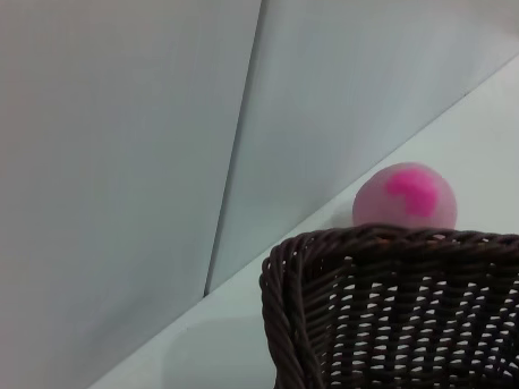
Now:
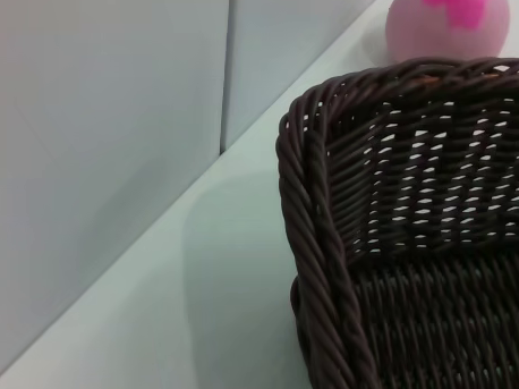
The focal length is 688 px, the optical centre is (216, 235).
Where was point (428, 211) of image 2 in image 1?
[384, 357]
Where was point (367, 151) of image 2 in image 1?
[332, 297]
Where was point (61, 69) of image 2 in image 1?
[99, 188]
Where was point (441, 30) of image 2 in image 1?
[399, 214]
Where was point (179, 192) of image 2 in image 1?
[165, 324]
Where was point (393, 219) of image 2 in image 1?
[353, 363]
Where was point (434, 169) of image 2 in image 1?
[388, 318]
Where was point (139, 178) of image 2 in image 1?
[136, 301]
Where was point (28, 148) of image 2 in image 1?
[59, 248]
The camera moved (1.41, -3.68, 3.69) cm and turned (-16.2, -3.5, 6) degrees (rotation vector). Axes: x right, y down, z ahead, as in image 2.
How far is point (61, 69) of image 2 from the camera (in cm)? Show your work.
Same point in image 1: (99, 188)
Lens distortion: small
Without the rotation = (99, 188) rotated by (16.2, 3.5, -6) degrees = (121, -4)
Shift in y = -4 − 69 = -73 px
Pixels from centre = -4 − 235 = -239 px
Depth = (focal length × move down − pixels from centre × move ahead) / shift = (688 × (-3.68) − (-239) × 3.69) / (-73) = (-2531.84 − (-881.91)) / (-73) = -1649.93 / (-73) = 22.6 cm
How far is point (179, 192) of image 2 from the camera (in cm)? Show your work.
Same point in image 1: (165, 324)
Lens distortion: small
Without the rotation = (165, 324) rotated by (16.2, 3.5, -6) degrees = (207, 131)
Shift in y = 131 − 192 = -61 px
Pixels from centre = 131 − 235 = -104 px
Depth = (focal length × move down − pixels from centre × move ahead) / shift = (688 × (-3.68) − (-104) × 3.69) / (-61) = (-2531.84 − (-383.76)) / (-61) = -2148.08 / (-61) = 35.2 cm
